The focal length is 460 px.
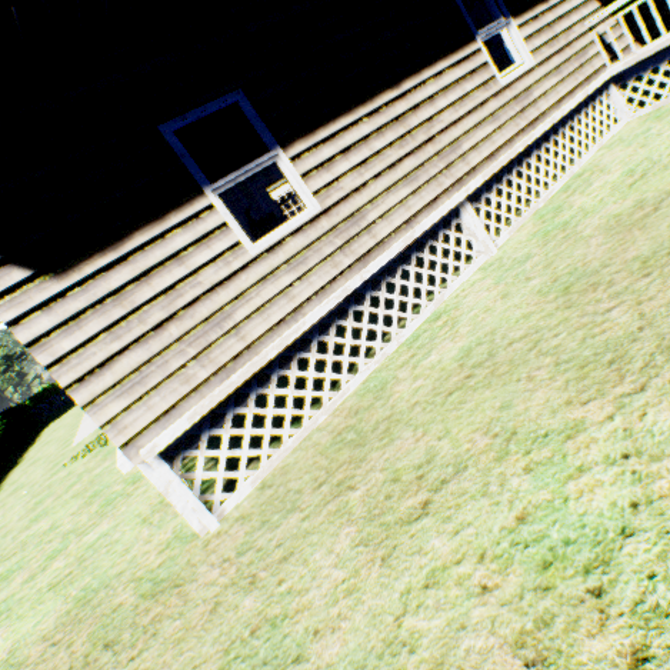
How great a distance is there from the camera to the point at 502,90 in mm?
6702

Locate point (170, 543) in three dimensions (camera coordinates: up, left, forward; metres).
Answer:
(-2.14, 1.68, 5.28)

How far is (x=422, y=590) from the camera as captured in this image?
264cm

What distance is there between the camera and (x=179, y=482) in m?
4.76

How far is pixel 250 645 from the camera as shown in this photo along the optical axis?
3.21 m

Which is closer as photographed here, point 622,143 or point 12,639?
point 12,639

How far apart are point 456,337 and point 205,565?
10.6ft

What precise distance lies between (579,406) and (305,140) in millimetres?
4169

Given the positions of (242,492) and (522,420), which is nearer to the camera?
(522,420)

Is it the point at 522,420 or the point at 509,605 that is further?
the point at 522,420

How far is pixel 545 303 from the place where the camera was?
4.35 metres

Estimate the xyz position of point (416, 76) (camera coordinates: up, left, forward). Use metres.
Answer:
(3.67, -1.15, 6.01)

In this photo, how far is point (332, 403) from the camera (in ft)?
18.0

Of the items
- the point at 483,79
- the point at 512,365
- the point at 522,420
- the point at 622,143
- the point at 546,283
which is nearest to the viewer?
the point at 522,420

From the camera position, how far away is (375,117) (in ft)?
18.8

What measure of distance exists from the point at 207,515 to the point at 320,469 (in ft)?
4.11

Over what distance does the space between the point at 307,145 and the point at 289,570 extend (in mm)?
4342

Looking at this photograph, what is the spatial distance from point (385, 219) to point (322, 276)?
3.89 ft

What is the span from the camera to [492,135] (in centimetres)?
658

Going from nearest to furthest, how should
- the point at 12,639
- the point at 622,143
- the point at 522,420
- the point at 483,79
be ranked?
the point at 522,420 → the point at 12,639 → the point at 483,79 → the point at 622,143

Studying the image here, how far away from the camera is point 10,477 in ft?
65.4

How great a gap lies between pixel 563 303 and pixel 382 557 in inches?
108

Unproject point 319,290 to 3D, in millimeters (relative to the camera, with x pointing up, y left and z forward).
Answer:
(548, 162, 5369)
